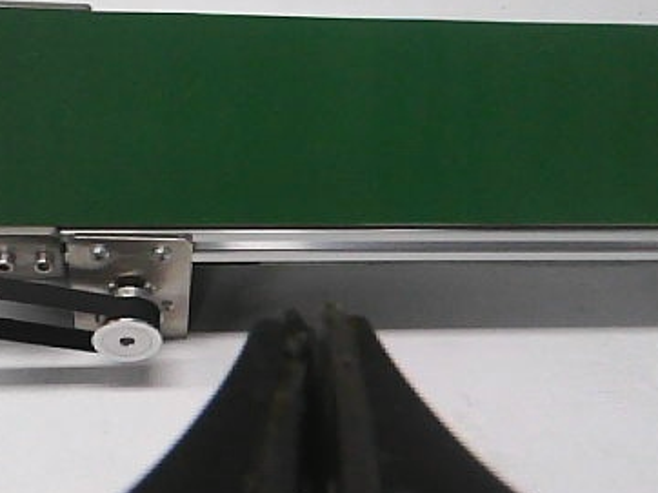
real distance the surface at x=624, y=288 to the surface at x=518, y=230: 10.8cm
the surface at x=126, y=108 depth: 40.2cm
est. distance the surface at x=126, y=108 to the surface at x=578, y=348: 24.0cm
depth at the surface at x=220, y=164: 38.5cm
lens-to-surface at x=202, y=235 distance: 36.1cm
